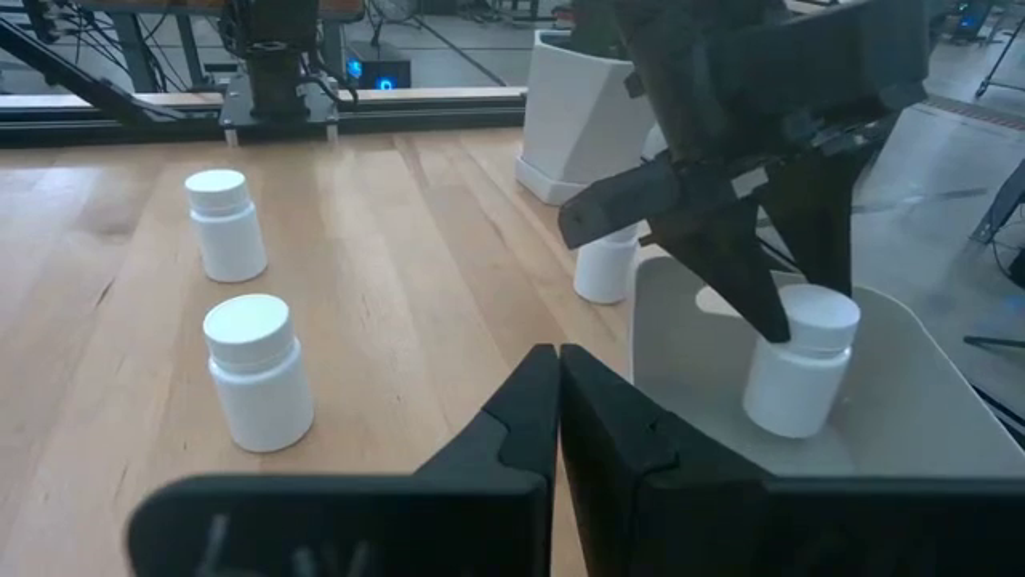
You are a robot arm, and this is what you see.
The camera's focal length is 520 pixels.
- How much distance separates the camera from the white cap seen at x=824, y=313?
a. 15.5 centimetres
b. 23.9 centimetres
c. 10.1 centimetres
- b
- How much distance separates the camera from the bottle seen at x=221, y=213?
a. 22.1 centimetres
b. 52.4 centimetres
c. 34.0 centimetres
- c
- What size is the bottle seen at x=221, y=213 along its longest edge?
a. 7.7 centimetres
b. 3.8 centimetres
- a
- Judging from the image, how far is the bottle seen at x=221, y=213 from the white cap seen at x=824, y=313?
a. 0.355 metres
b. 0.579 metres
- a
